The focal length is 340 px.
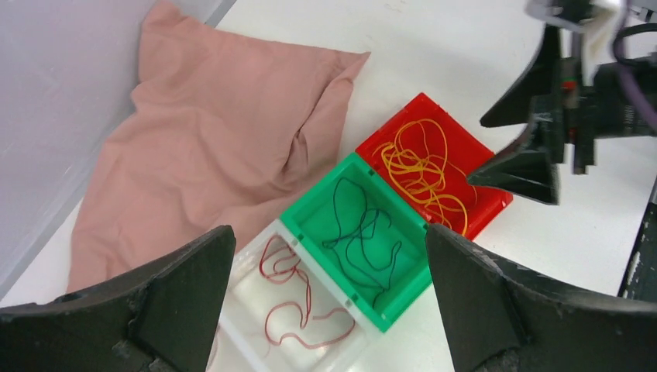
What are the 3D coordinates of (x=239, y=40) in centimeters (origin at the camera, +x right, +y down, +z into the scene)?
(-14.8, -23.0, 52.3)

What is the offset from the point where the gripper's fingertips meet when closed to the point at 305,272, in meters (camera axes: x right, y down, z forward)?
(-0.035, 0.093, 0.290)

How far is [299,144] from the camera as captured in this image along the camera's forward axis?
460mm

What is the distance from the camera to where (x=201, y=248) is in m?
0.111

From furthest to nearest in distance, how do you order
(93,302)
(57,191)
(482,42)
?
(482,42) → (57,191) → (93,302)

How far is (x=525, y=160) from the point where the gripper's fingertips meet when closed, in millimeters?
203

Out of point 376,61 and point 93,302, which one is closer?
point 93,302

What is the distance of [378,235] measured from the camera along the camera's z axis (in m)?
0.450

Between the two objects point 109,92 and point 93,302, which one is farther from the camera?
point 109,92

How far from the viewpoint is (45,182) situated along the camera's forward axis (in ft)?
1.469

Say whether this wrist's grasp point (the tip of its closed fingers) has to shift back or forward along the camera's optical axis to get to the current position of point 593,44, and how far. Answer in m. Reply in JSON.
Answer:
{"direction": "forward", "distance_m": 0.072}

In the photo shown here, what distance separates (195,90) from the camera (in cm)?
49.9

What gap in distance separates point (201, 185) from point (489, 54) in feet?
1.577

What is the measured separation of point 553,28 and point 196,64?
1.496ft

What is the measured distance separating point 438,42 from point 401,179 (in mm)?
247

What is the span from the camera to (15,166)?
40.3 cm

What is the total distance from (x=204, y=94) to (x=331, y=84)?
0.630ft

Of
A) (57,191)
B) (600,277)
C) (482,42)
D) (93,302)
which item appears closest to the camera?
(93,302)

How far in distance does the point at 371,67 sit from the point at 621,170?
15.41 inches

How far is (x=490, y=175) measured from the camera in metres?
0.302

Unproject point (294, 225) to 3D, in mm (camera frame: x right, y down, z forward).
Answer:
(-45, 44, 382)

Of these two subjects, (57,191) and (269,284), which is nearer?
(269,284)

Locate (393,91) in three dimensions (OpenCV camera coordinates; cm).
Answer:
(9.2, -14.7, 51.4)

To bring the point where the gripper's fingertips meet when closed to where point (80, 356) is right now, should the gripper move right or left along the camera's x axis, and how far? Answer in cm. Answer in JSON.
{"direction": "left", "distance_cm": 4.3}

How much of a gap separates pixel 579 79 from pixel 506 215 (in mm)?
267

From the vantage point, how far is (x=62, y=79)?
404mm

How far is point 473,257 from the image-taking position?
9.9 centimetres
